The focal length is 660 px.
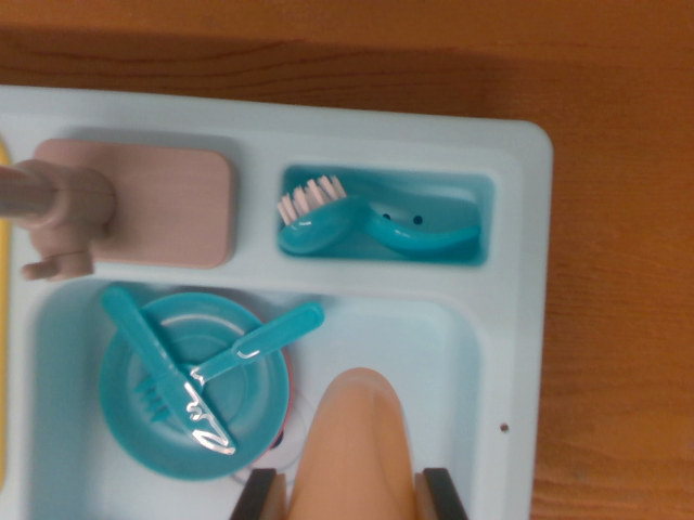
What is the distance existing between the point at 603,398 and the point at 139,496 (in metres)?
0.266

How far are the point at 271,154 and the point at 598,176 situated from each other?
197mm

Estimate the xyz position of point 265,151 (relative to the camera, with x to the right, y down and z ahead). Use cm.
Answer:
(-3.7, -5.0, 28.7)

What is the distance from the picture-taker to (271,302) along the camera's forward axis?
350 millimetres

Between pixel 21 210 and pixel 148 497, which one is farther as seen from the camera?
pixel 148 497

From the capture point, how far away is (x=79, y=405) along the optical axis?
1.123 feet

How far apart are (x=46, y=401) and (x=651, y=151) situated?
0.343m

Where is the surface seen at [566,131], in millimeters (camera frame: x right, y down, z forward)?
(122, -77, 377)

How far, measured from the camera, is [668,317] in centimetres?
38.3

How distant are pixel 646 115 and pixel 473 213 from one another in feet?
0.431

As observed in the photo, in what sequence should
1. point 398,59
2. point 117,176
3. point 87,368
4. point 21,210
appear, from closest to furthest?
point 21,210
point 117,176
point 87,368
point 398,59

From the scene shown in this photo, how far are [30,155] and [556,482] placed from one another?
0.331 m

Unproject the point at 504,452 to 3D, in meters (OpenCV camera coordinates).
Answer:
(0.067, 0.081, 0.293)

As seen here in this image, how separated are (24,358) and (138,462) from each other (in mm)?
86

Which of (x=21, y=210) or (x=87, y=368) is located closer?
(x=21, y=210)

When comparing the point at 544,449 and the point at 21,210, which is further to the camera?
the point at 544,449

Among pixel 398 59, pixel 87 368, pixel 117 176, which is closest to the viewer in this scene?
pixel 117 176

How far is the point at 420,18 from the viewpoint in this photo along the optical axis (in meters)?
0.377

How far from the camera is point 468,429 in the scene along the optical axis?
0.309m

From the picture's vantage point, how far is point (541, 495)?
39.5 cm

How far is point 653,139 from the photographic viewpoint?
0.376 m

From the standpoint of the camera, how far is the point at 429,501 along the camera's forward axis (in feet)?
0.425

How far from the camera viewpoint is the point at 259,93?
383 mm
